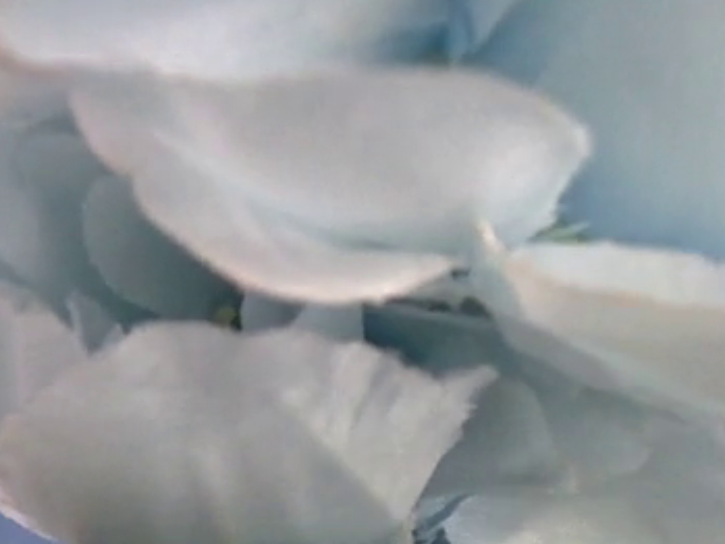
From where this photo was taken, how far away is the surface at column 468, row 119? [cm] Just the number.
8.3
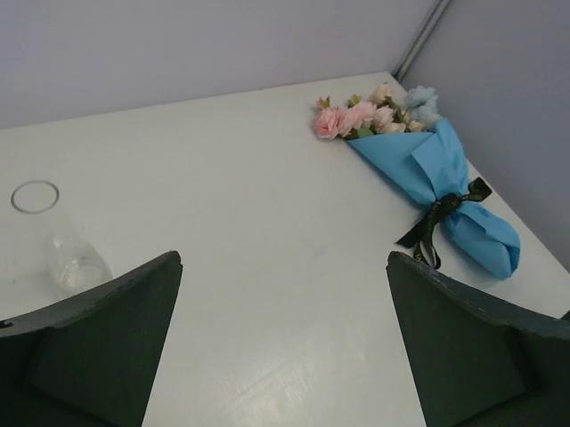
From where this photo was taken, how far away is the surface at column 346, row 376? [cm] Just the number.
48.9
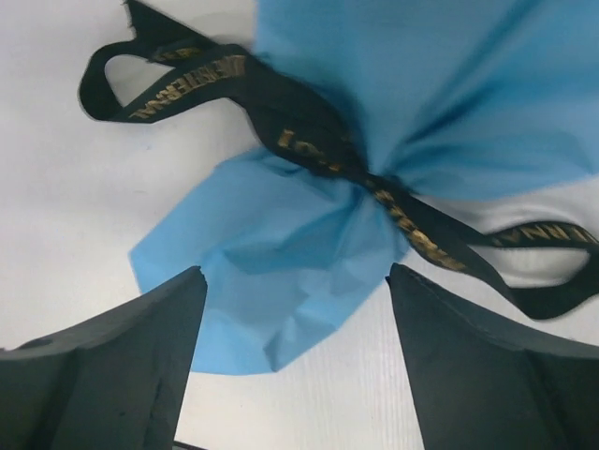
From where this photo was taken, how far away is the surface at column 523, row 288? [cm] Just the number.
19.8
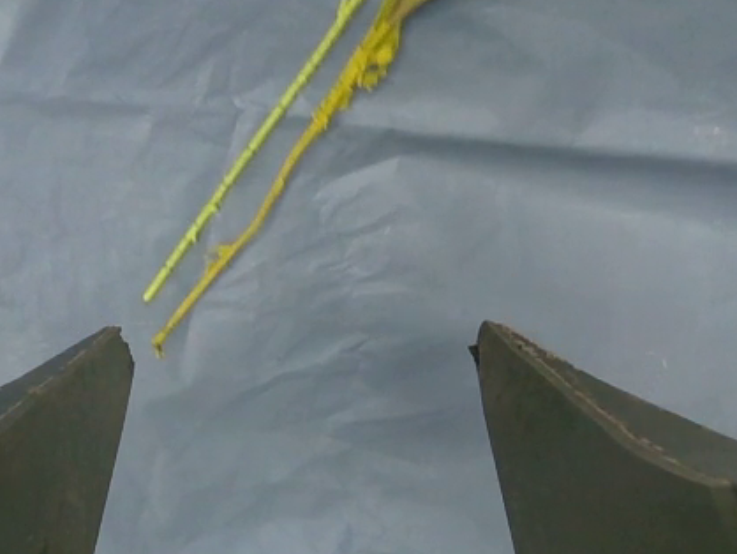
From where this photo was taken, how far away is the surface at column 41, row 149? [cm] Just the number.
37.4
